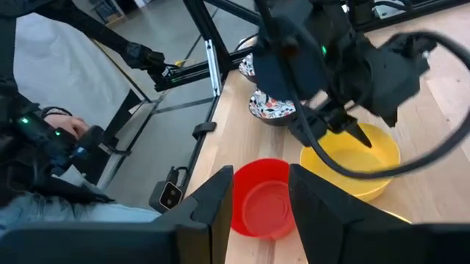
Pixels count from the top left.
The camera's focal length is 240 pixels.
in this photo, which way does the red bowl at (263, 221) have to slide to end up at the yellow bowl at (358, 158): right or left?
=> right
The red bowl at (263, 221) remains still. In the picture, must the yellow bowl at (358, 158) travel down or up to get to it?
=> down
